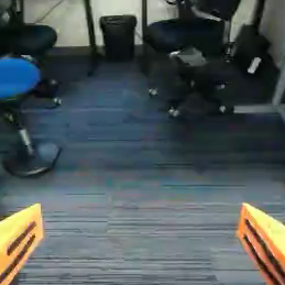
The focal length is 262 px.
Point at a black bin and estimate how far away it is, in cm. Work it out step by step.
Pixel: (120, 36)
Endpoints: (103, 38), (134, 38)
Size in the image = 134 - 103 = 31 px
Actual size ≈ 31.9 cm
Distance = focal length * actual size / size in the image = 262 * 31.9 / 31 = 269.6 cm
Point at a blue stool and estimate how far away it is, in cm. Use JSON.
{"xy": [3, 79], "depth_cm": 118.6}
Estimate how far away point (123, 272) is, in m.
1.050
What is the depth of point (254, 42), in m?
2.351
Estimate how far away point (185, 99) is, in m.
2.103
